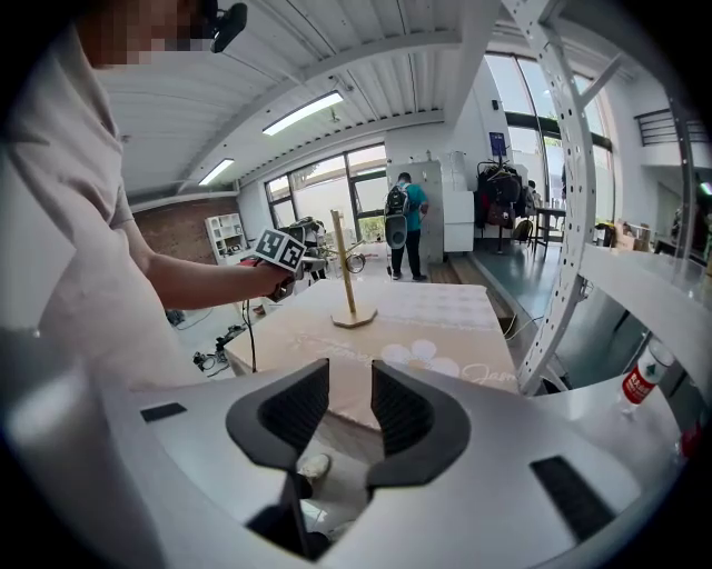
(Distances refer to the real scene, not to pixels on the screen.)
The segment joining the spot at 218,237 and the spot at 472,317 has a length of 5.56 metres.
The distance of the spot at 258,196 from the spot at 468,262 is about 5.30 metres.
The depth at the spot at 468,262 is 2.37 metres.
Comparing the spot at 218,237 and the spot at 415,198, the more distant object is the spot at 218,237.
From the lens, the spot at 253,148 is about 2.64 metres away.
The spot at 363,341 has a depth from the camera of 0.44 metres.
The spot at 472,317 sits 0.44 metres from the camera.
